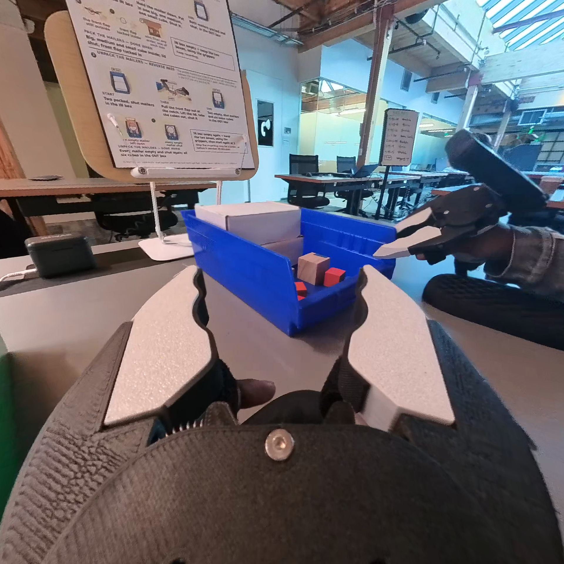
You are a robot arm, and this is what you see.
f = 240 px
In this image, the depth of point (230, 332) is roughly 28.1cm.
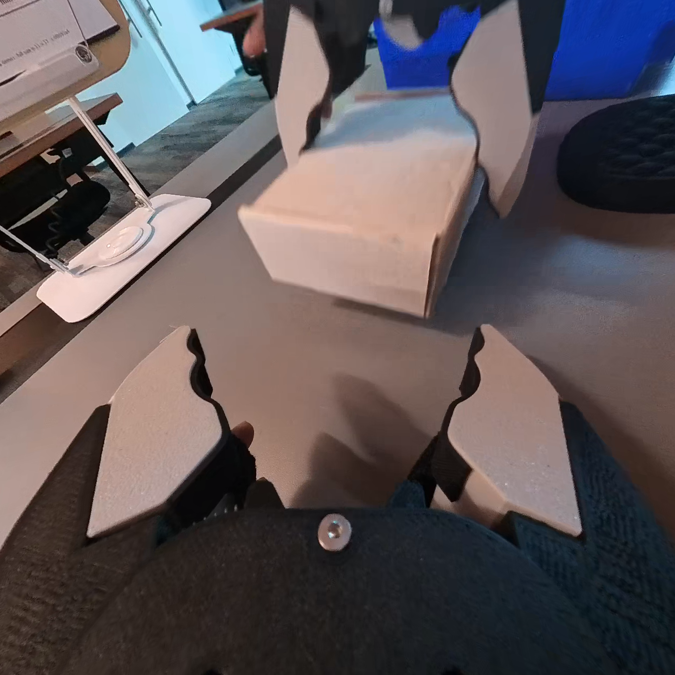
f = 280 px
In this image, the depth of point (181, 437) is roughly 7.1cm.
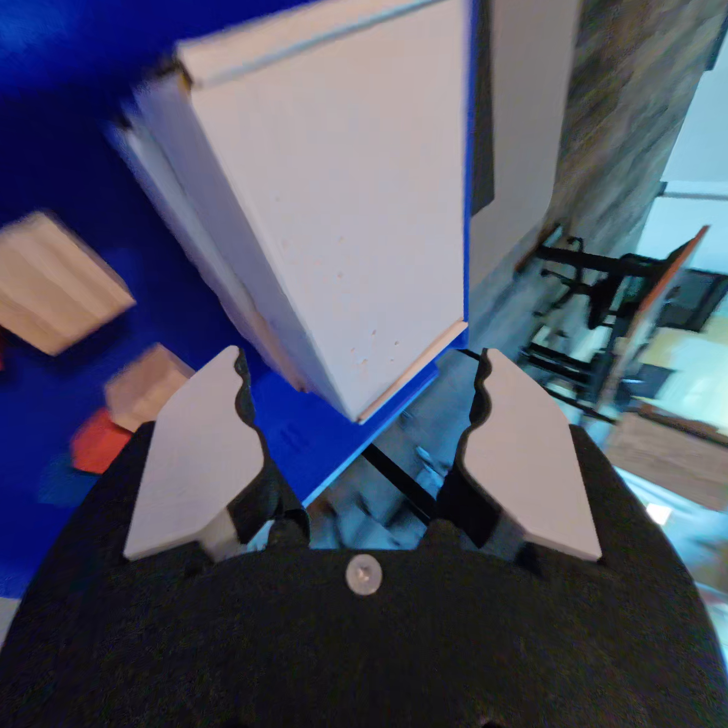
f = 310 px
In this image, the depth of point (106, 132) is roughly 13.5cm.
